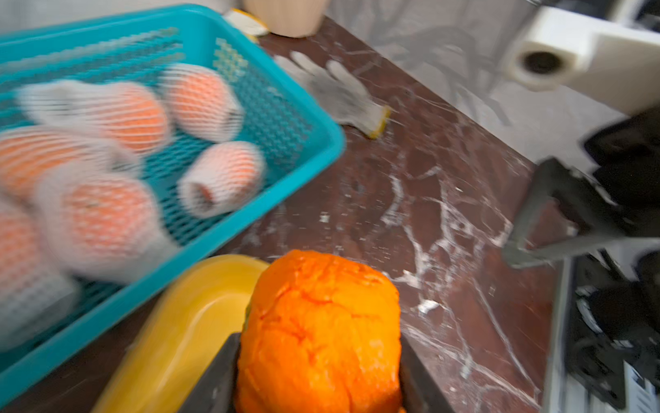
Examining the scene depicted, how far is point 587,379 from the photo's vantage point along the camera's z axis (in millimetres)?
343

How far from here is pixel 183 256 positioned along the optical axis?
0.181m

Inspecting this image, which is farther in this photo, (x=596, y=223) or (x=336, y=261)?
(x=596, y=223)

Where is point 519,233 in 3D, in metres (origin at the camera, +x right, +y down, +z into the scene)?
(0.128, 0.017, 0.193)

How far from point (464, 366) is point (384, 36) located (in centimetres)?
64.1

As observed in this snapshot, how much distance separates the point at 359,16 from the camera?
0.654 m

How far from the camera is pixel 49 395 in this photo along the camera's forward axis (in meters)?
0.206

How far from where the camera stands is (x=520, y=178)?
20.48 inches

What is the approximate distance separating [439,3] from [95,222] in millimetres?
670

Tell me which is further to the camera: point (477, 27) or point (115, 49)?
point (477, 27)

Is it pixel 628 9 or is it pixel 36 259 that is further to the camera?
pixel 36 259

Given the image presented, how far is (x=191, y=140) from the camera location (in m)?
0.348

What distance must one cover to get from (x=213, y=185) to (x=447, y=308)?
30.0cm

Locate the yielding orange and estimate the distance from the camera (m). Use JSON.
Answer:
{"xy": [320, 342], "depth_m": 0.070}

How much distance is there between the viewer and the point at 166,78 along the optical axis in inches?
11.92

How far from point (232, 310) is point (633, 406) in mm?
481

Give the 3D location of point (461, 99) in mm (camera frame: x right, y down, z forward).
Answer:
(302, -233, 634)

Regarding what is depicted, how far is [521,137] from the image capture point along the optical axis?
61.4 cm
